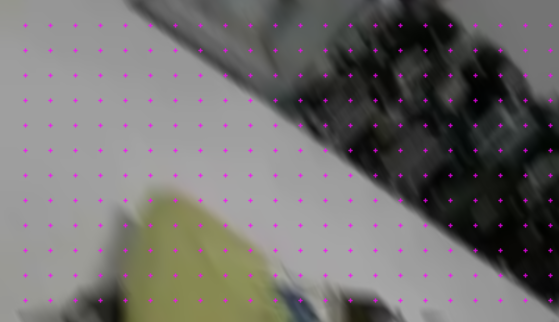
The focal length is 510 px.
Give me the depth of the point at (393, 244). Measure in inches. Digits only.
19.6
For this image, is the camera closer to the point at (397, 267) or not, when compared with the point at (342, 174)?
yes
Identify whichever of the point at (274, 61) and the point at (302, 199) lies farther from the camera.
point at (274, 61)
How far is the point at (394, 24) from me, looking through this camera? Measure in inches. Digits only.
50.6
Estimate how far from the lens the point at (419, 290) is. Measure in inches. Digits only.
17.7
